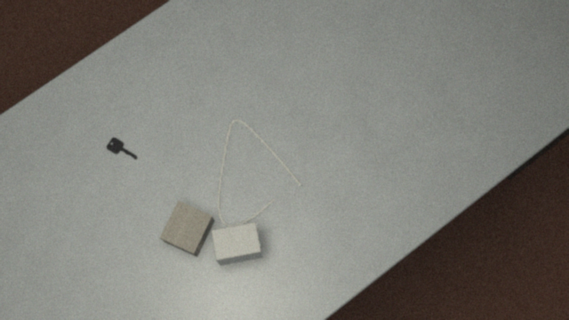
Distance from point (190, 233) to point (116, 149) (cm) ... 19.5 cm
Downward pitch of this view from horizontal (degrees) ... 75°
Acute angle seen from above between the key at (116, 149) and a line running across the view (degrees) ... 31°
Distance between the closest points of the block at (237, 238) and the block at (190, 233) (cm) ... 1.2 cm
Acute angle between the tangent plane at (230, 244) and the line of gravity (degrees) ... 90°
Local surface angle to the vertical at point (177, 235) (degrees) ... 90°
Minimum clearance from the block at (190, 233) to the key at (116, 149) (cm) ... 10.6 cm
